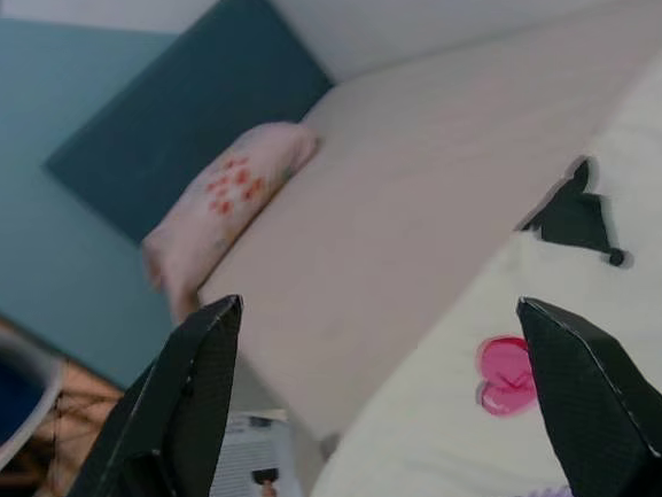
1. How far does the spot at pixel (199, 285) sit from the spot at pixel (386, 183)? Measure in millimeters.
Measured point to point, the spot at pixel (386, 183) and the spot at pixel (199, 285) are 552mm apart.
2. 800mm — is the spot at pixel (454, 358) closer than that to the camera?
yes
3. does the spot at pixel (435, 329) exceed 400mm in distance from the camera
yes
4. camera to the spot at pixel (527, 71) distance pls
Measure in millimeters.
The distance from the camera to the spot at pixel (527, 71) is 840mm.
